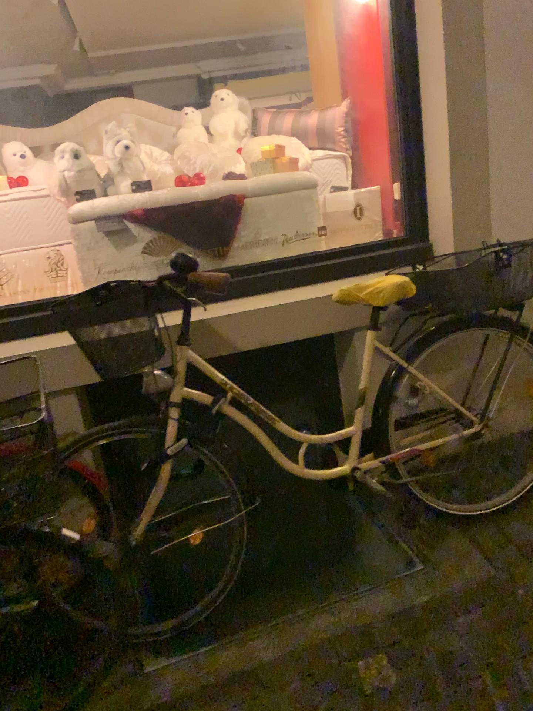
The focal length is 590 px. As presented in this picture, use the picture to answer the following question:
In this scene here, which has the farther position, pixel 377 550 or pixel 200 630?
pixel 377 550

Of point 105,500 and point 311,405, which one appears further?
point 311,405

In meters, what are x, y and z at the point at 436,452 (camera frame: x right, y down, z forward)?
(0.60, 0.37, 2.07)

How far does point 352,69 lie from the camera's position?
101 inches

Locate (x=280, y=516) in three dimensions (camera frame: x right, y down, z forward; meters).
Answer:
(0.06, 0.65, 2.27)

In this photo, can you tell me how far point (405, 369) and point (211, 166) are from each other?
106 cm

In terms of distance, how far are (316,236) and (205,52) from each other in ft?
2.62

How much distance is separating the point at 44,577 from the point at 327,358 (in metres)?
1.31

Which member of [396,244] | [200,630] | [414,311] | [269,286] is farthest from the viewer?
[396,244]

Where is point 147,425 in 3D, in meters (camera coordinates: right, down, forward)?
(-0.37, 0.24, 1.84)

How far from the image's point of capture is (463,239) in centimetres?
226

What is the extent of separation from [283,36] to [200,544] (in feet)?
5.92

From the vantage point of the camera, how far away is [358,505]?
223 centimetres

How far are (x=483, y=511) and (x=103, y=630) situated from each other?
4.37ft

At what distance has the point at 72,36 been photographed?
200cm

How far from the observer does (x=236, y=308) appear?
2066 mm

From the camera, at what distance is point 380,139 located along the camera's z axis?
244 cm

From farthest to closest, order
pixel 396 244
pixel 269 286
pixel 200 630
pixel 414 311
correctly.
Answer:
pixel 396 244 → pixel 269 286 → pixel 414 311 → pixel 200 630

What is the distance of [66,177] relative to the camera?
207 centimetres

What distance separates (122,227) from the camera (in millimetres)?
2178

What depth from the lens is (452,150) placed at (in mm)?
2135

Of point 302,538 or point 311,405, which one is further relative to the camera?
point 311,405

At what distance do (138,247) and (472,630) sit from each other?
5.44 ft
